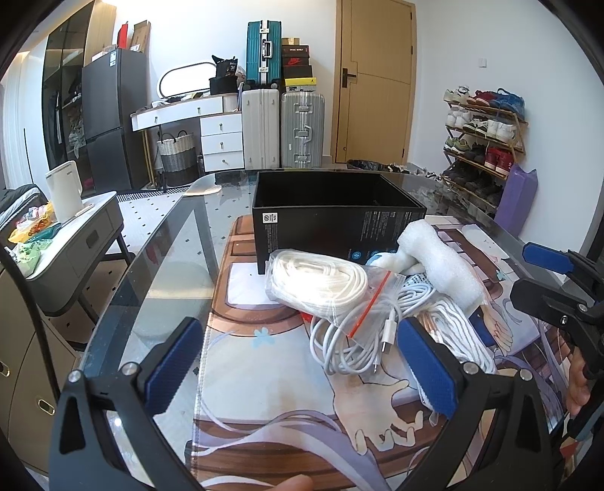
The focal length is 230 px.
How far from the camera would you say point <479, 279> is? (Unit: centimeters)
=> The depth is 23 cm.
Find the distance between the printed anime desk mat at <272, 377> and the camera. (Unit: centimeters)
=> 14 cm from the camera.
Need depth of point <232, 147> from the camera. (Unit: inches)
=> Roughly 67 in from the viewpoint.
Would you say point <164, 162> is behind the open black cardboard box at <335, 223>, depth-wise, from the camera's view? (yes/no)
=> Yes
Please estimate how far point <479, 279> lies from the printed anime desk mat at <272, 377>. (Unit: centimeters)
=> About 27 cm, straight-line.
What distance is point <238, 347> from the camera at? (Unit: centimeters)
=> 16 cm, roughly.
